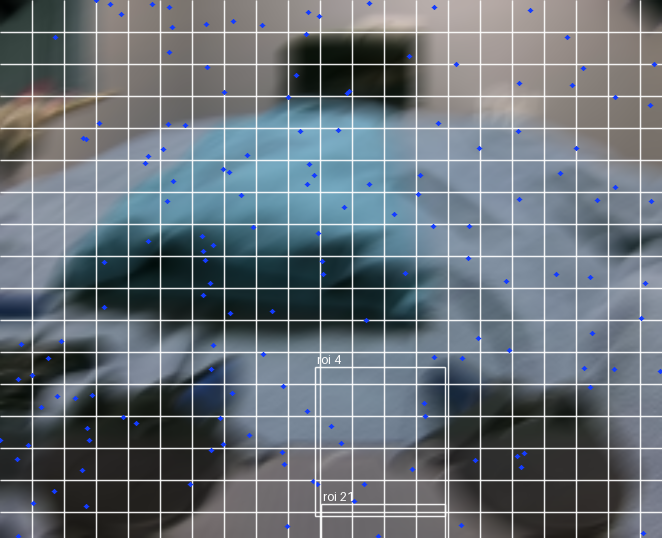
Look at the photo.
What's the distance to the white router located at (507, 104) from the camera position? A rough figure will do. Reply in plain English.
The camera is 1.4m from the white router located at (507, 104).
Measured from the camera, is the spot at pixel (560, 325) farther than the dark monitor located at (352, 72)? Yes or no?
no
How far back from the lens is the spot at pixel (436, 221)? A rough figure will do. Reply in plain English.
About 0.3m from the camera.
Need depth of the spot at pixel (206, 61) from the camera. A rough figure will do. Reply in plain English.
1.7m.
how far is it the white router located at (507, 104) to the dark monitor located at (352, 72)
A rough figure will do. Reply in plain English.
The distance is about 0.9m.
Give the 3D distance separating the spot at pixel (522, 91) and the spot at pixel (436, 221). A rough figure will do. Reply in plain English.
Estimated: 1.8m.
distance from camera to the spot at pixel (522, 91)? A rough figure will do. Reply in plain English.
The camera is 1.3m from the spot at pixel (522, 91).
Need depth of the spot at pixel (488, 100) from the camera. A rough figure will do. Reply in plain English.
I'd estimate 1.4m.
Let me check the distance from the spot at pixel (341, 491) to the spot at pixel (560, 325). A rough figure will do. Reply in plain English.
About 0.2m apart.
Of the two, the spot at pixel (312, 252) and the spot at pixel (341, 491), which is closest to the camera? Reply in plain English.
The spot at pixel (341, 491) is closer to the camera.
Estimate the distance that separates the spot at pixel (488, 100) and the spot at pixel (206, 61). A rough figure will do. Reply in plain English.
roughly 2.0m
